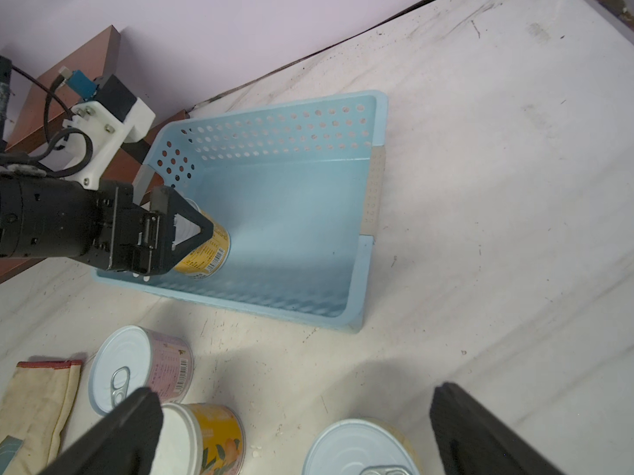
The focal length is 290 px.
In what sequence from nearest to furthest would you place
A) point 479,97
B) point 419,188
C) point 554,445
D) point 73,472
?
point 73,472, point 554,445, point 419,188, point 479,97

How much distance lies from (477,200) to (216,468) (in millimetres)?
318

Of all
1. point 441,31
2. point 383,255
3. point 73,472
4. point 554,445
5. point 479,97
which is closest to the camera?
point 73,472

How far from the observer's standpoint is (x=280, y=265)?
0.332 metres

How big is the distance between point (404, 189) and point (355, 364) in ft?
0.585

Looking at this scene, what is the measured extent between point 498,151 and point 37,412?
597 millimetres

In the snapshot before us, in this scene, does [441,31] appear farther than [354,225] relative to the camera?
Yes

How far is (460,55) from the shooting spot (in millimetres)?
386

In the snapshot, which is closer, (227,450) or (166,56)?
(227,450)

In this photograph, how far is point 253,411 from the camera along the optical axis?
0.275m

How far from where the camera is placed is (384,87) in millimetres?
403

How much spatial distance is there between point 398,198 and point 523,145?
0.127 meters

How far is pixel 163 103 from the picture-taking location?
0.514m

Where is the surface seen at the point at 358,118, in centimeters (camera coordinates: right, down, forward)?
(4.3, -11.7, 31.3)

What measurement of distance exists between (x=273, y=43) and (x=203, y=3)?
114mm

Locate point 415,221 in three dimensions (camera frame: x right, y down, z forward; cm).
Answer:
(9.9, -1.6, 30.9)

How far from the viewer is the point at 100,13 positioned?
0.397m

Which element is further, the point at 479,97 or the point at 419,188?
the point at 479,97

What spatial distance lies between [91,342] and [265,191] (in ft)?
0.997

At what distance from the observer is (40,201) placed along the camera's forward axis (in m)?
0.192

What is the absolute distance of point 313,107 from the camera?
314 mm

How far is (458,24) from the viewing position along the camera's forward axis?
410mm

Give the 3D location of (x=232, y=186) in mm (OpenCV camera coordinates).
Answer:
(-122, -68, 409)
